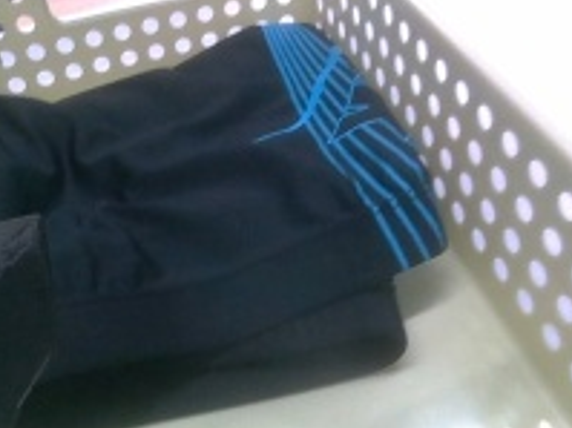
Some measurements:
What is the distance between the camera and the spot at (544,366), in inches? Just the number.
8.4
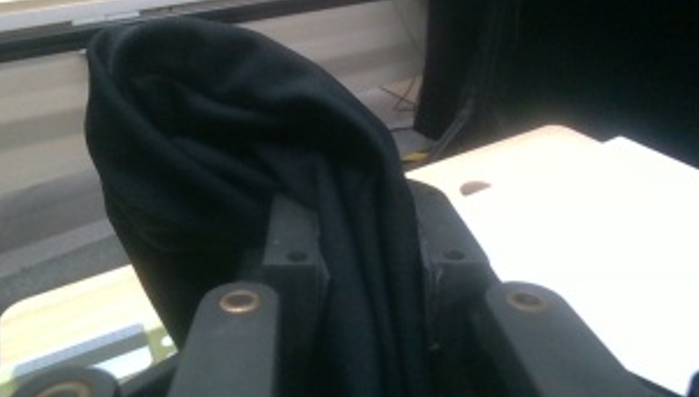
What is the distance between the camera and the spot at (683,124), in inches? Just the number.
43.5
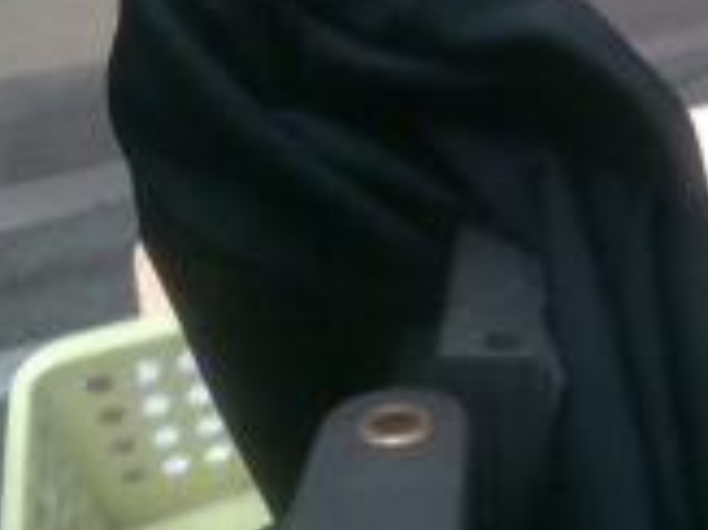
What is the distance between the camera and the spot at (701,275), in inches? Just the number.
3.4
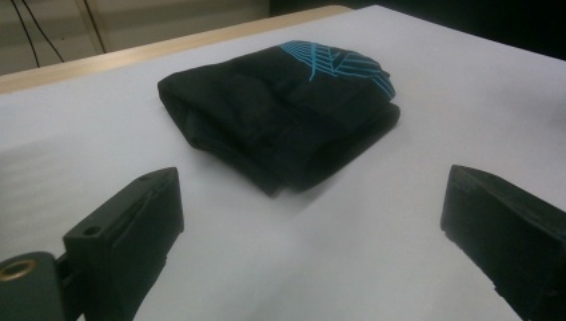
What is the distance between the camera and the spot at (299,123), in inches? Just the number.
8.4
